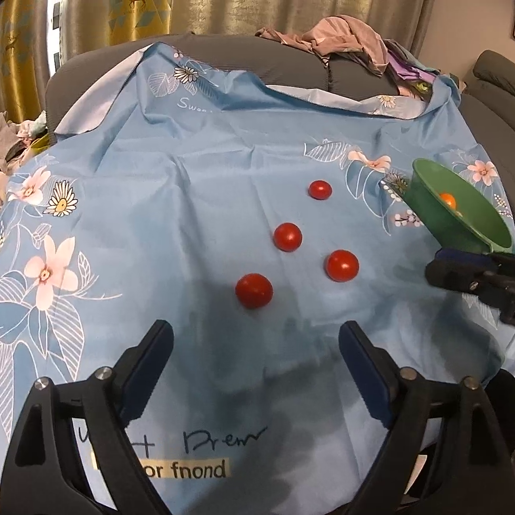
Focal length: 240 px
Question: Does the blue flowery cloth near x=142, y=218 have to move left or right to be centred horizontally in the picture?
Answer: right

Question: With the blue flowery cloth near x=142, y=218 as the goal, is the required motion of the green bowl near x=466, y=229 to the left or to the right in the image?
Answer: left

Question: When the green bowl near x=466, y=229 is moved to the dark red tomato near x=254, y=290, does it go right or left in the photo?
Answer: left

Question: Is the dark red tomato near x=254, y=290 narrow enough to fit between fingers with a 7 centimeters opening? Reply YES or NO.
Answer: YES

